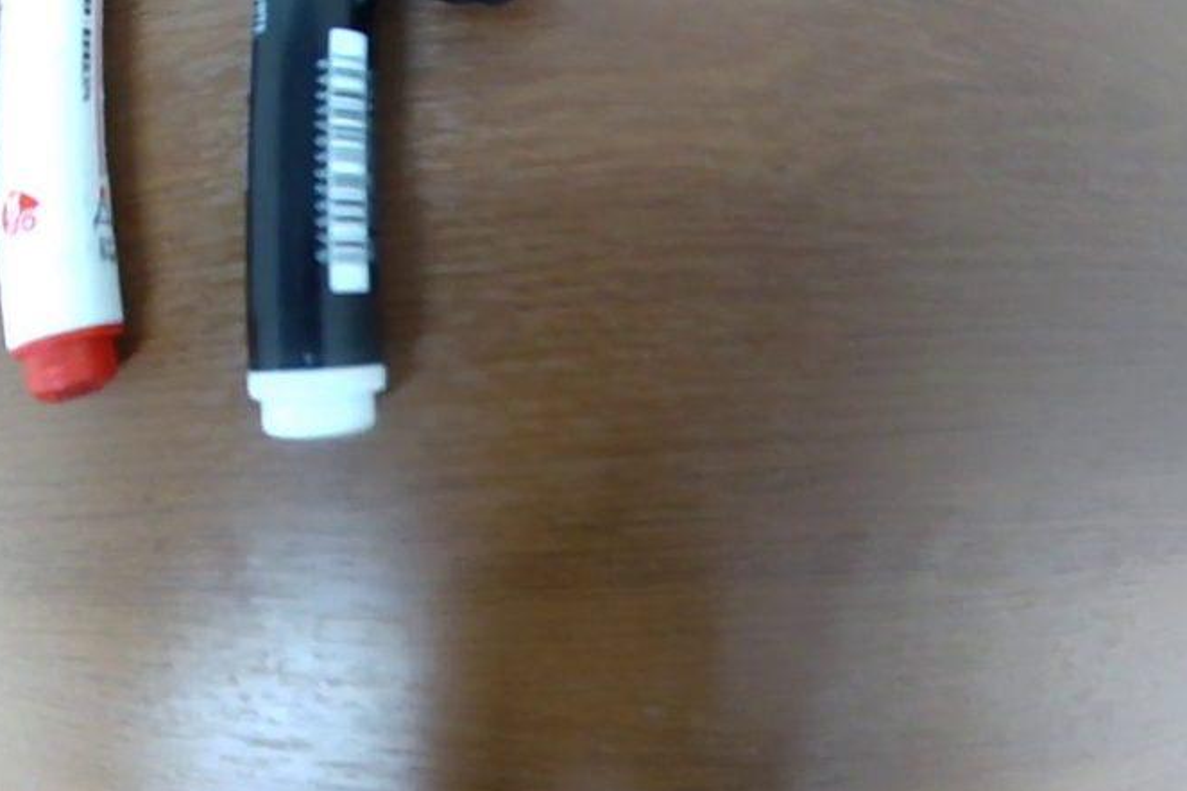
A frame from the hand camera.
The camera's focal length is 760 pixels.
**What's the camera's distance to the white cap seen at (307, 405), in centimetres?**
About 7.8 cm.

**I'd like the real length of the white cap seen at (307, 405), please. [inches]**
About 0.5 in.

